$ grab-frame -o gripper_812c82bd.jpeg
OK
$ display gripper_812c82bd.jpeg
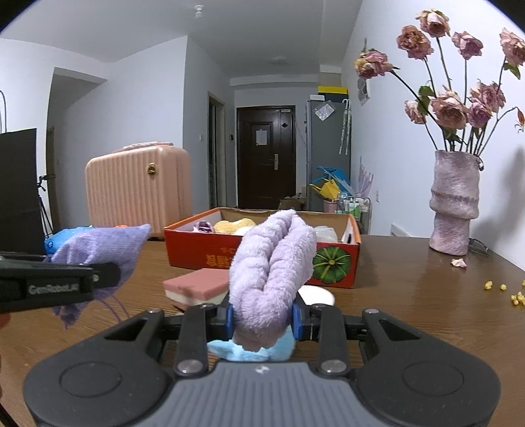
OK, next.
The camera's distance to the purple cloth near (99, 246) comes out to 161 millimetres.
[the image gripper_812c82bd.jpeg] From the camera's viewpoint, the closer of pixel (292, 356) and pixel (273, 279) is pixel (273, 279).
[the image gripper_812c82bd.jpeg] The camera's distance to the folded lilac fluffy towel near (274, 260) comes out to 135 millimetres.
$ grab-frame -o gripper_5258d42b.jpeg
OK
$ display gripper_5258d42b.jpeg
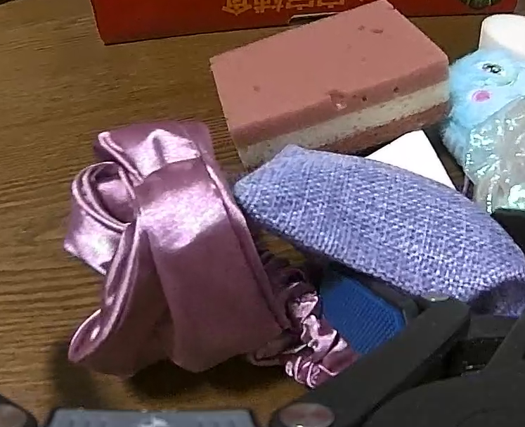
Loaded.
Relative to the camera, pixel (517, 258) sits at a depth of 138 millimetres.
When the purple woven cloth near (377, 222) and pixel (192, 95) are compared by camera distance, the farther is pixel (192, 95).
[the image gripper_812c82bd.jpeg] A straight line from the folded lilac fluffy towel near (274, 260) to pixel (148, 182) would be 516 millimetres long.
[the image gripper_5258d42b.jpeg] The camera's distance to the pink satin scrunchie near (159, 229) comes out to 124 millimetres.
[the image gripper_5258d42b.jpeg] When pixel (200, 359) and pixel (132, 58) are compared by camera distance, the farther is pixel (132, 58).
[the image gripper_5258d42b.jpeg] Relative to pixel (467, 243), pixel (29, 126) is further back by 131 millimetres.
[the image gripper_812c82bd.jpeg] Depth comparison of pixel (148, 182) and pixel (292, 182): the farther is pixel (292, 182).
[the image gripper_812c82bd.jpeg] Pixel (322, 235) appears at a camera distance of 445 millimetres.
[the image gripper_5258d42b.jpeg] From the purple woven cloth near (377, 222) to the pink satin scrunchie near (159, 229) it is 59 millimetres.
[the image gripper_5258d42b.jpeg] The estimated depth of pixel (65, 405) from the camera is 158 millimetres.
